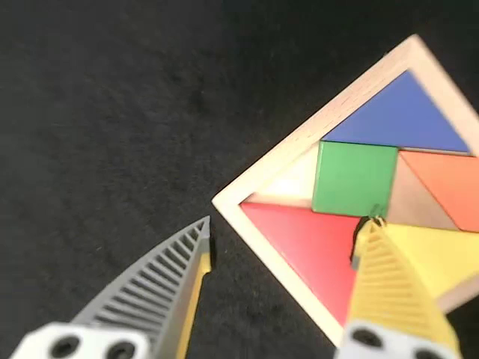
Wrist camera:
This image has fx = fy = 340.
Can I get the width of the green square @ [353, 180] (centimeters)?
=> 3.4 centimeters
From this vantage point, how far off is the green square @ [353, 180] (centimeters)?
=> 15.8 centimeters
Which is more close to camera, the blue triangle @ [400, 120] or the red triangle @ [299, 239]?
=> The blue triangle
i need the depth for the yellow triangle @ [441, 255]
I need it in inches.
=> 6.3 inches
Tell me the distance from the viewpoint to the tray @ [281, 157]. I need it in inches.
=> 6.5 inches
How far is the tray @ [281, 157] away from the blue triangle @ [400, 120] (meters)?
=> 0.054 meters
